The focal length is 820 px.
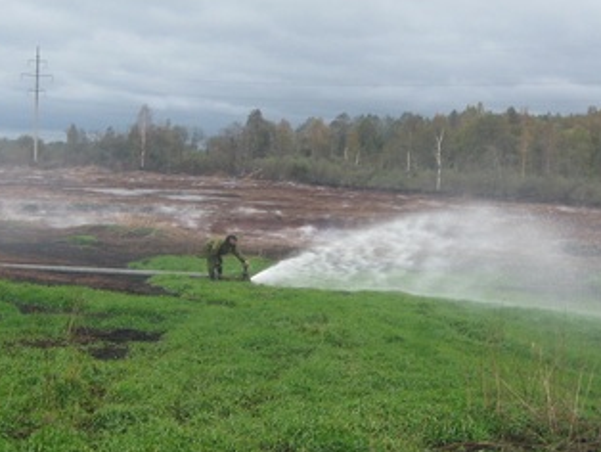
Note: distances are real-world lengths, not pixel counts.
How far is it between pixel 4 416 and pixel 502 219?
45266 mm

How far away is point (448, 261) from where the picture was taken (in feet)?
109

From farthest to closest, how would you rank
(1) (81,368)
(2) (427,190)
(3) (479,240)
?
(2) (427,190) → (3) (479,240) → (1) (81,368)

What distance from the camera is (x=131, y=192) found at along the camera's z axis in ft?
207

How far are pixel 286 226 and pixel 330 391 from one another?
3115 centimetres

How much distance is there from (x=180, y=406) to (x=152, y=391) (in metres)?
0.78

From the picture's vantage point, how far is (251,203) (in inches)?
2218

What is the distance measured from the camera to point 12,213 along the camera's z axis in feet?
142

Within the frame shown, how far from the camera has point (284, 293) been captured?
20.2 m

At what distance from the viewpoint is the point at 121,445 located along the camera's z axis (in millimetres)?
9783

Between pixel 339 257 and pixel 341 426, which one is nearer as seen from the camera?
pixel 341 426

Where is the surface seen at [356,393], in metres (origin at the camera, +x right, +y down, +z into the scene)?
(0.87, 2.58, 12.65)

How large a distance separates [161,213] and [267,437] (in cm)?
3811

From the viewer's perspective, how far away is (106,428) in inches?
412

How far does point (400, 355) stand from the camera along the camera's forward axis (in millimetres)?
14874

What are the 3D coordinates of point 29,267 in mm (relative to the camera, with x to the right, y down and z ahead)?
(-8122, 1238, 24647)

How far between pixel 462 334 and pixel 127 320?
7056 mm

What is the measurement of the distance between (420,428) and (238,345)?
15.2 ft

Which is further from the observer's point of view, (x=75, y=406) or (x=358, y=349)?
(x=358, y=349)

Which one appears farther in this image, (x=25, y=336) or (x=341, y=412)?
(x=25, y=336)

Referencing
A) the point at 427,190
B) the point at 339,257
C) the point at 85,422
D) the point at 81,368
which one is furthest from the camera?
the point at 427,190

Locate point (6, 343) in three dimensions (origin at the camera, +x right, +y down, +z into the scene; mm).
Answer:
(-5180, 2078, 14493)

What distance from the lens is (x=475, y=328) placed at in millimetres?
17857
